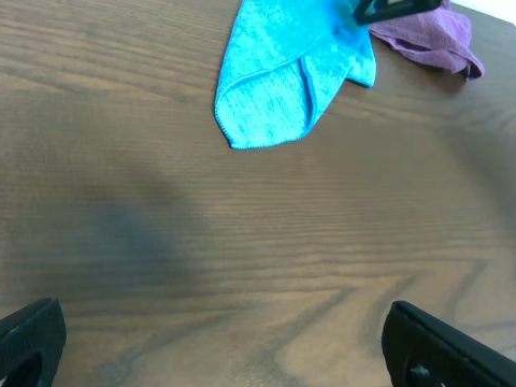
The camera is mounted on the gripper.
What's the distance from the claw tips to the cloth at <298, 48> in cm?
37.5

